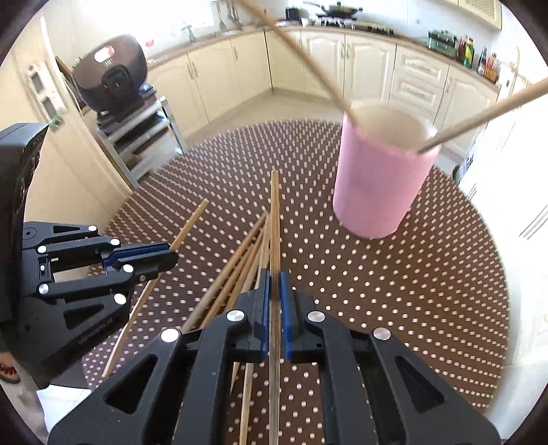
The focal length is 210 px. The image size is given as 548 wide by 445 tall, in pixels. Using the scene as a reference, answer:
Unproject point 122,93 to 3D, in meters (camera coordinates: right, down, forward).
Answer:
(-0.522, -0.450, 0.491)

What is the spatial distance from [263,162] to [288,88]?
197.9cm

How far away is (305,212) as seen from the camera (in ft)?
0.701

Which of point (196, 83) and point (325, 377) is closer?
point (325, 377)

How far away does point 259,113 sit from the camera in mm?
1630

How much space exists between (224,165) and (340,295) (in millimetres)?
212

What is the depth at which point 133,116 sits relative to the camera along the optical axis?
585mm

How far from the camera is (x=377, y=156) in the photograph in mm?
128

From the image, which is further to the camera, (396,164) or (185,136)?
(185,136)

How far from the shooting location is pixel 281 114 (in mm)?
1587

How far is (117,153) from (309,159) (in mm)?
749

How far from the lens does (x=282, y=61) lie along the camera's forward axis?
5.079 ft

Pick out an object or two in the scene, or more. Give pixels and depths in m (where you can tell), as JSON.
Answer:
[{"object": "cup", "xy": [380, 178], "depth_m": 0.139}, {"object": "dark rice cooker", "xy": [113, 75]}]

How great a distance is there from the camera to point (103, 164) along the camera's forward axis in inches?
10.43

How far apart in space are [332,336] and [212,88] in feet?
5.896

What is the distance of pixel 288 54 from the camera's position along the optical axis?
145.3cm

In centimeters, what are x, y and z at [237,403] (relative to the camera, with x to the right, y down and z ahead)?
(-2.7, 14.1, 12.0)

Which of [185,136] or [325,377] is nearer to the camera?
[325,377]
